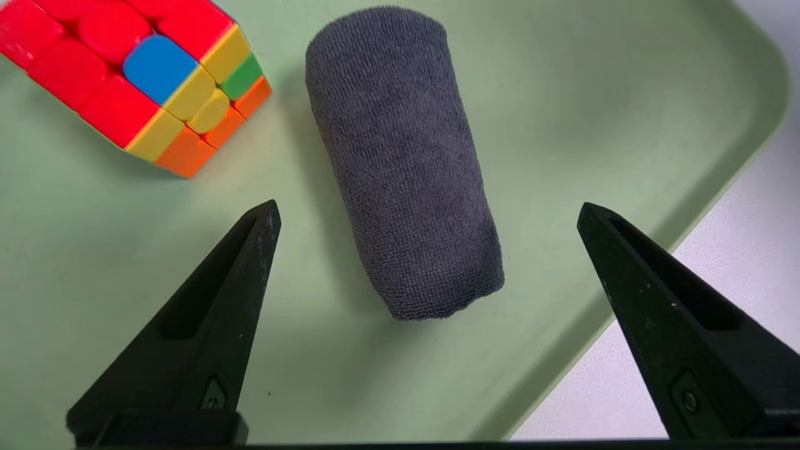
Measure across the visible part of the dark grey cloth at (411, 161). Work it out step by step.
Actual size ≈ 5.4 cm
Edges: (337, 180), (473, 146)
Apparent size = √((473 − 337)² + (180 − 146)²) = 140 px
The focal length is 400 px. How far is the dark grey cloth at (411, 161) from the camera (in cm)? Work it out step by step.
Distance from the camera = focal length × actual size ÷ apparent size = 400 × 5.4 ÷ 140 = 15.4 cm
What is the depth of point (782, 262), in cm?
20.5
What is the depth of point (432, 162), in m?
0.14
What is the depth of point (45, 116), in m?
0.18
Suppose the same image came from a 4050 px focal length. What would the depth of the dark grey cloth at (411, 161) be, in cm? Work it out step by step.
Distance from the camera = focal length × actual size ÷ apparent size = 4050 × 5.4 ÷ 140 = 156.2 cm
